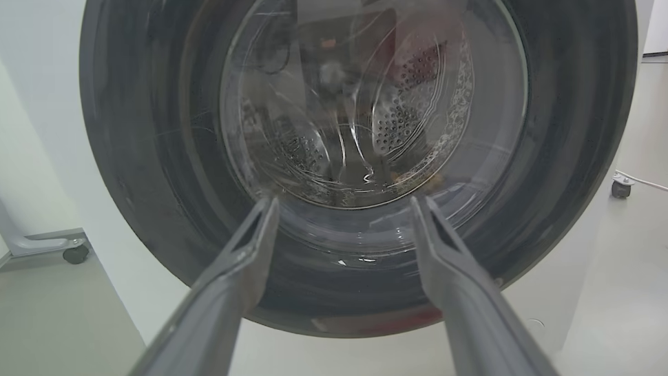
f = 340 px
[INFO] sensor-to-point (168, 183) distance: 11.4 inches.
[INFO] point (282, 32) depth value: 10.7 inches.
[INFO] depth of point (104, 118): 10.2 inches.
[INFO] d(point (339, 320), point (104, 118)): 11.3 inches.
